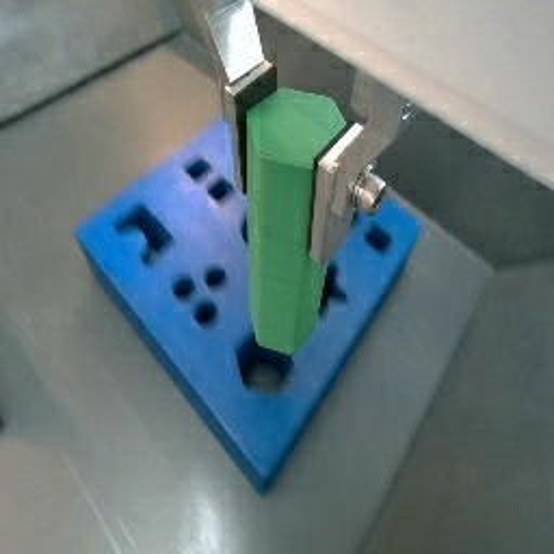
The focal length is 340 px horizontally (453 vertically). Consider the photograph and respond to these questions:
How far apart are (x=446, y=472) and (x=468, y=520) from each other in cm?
3.2

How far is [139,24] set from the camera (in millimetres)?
513

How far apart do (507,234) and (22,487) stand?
46.0cm

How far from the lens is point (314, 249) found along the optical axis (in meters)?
0.131

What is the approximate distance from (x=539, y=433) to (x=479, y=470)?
40mm

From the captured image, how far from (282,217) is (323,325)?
0.480ft

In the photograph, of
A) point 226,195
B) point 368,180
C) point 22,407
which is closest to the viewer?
point 368,180

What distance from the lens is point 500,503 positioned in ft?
0.650

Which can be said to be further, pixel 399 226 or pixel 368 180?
pixel 399 226

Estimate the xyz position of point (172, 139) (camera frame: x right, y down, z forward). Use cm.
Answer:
(-12.7, -13.3, 43.3)

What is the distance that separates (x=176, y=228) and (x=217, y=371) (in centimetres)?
11.1

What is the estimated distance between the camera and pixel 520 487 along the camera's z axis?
0.644ft

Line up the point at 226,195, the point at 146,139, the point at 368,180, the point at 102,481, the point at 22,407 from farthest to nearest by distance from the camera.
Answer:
the point at 146,139 > the point at 226,195 > the point at 22,407 > the point at 102,481 > the point at 368,180

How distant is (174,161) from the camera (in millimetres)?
338

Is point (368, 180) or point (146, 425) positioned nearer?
point (368, 180)

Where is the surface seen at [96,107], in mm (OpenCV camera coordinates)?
(-238, -174, 456)

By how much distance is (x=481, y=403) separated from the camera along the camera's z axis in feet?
0.833

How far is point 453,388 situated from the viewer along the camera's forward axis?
0.935 ft

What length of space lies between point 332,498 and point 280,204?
199 millimetres

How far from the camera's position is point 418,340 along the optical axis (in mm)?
321

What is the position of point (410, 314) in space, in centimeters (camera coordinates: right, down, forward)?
(13.8, 2.8, 33.3)

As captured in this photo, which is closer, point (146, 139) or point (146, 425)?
point (146, 425)

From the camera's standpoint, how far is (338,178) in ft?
0.365
